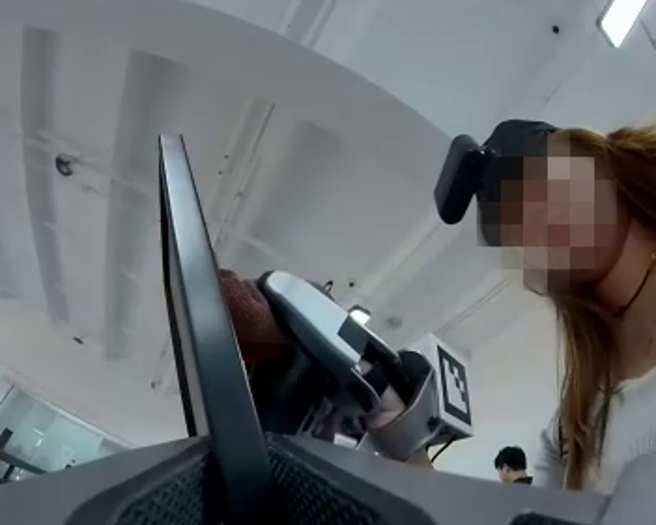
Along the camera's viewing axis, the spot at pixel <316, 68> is 0.9 metres out.
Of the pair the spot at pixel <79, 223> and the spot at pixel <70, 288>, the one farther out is the spot at pixel <70, 288>.
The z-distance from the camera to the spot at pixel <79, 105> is 2.2 metres.
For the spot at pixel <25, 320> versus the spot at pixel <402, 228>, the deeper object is the spot at pixel <25, 320>.
